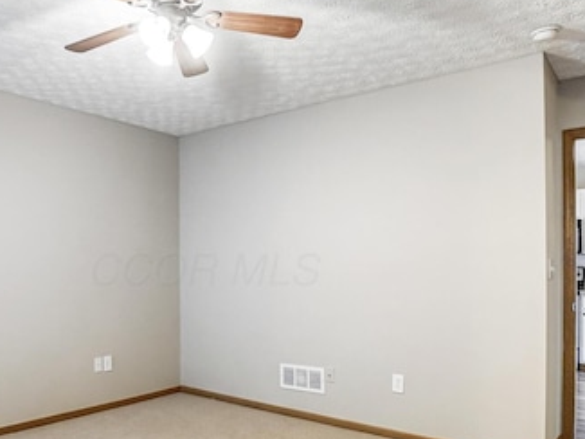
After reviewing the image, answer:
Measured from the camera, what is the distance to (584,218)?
24.1 feet

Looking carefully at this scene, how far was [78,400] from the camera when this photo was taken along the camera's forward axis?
4.26 meters

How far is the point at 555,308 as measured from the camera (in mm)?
3991

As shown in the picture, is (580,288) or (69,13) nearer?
(69,13)

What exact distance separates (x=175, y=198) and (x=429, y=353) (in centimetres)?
280

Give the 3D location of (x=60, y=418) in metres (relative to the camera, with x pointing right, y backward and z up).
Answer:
(-1.87, -4.06, -1.60)

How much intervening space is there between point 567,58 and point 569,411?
238cm

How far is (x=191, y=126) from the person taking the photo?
5.15 metres

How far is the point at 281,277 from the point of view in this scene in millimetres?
4721

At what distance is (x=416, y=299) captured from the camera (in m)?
4.06

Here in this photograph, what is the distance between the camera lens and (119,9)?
275 cm

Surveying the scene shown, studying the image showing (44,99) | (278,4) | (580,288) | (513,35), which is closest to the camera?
(278,4)

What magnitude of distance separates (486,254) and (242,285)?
82.1 inches

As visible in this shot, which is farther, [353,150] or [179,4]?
[353,150]

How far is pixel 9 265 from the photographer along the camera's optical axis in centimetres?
386

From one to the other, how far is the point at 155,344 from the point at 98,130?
205 cm

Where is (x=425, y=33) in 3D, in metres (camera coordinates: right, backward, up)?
(0.71, -3.34, 1.03)

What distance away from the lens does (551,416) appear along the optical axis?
12.4ft

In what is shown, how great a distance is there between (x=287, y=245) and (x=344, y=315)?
0.78m

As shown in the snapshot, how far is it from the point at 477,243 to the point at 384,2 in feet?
5.69

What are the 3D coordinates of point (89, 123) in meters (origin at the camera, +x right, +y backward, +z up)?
(-1.76, -4.58, 0.83)

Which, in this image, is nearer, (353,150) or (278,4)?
(278,4)

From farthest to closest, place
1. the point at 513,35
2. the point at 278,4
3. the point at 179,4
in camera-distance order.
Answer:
the point at 513,35, the point at 278,4, the point at 179,4
